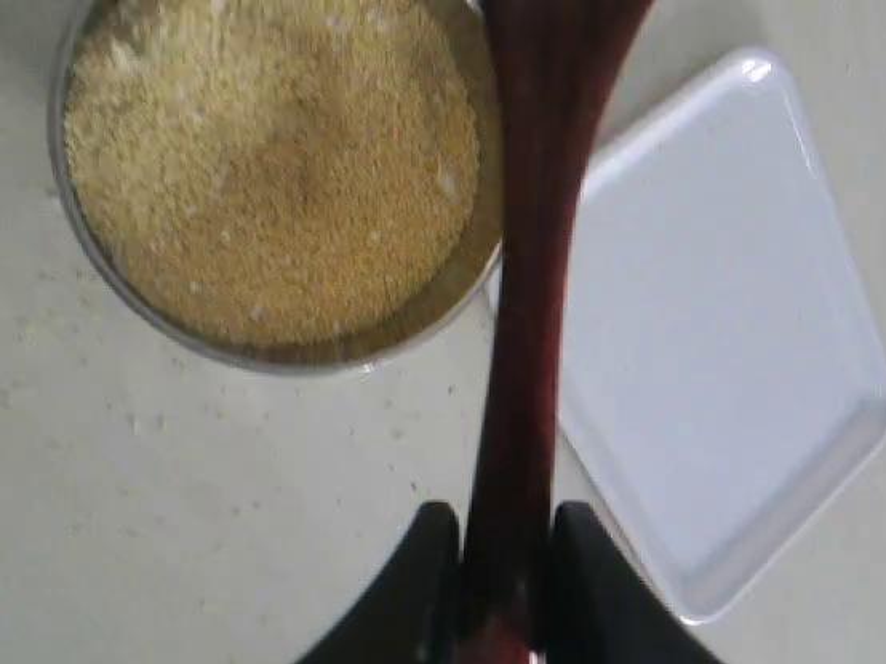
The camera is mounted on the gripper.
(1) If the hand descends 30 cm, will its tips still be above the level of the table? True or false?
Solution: False.
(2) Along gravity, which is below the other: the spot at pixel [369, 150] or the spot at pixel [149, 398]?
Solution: The spot at pixel [149, 398].
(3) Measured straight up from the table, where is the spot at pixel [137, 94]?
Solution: 4.6 cm.
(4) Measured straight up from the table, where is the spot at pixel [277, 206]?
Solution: 3.5 cm.
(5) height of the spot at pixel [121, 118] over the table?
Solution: 4.7 cm.
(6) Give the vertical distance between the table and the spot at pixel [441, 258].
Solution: 4.5 cm.
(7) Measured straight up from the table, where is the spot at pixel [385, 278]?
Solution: 4.4 cm.
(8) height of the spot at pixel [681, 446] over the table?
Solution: 0.0 cm.
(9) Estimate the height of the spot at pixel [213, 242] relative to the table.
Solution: 4.5 cm.
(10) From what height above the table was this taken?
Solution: 29.3 cm.
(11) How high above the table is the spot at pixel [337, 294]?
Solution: 4.3 cm.
